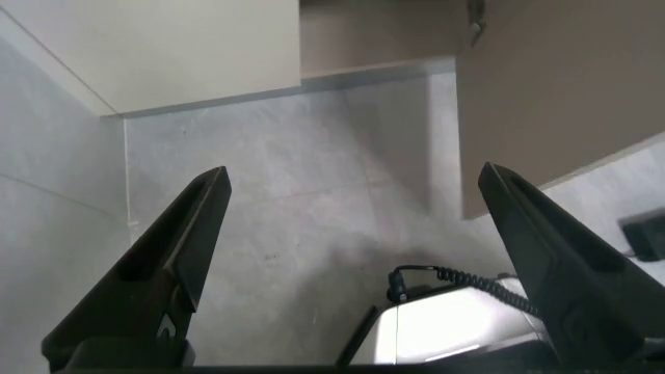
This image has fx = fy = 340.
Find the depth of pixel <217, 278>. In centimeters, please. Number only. 70.9
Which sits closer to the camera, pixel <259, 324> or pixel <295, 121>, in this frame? pixel <259, 324>
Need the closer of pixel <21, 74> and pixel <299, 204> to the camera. pixel <21, 74>
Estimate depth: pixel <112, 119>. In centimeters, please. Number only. 71.0
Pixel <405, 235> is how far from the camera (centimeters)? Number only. 77.1
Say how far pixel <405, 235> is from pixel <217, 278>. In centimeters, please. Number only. 42.3
